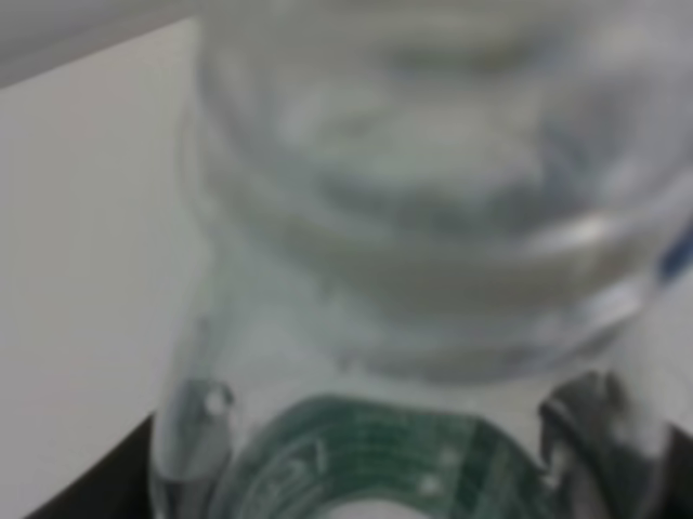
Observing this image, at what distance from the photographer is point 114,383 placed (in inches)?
6.40

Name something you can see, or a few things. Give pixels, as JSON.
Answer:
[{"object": "bottle", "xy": [433, 216]}]
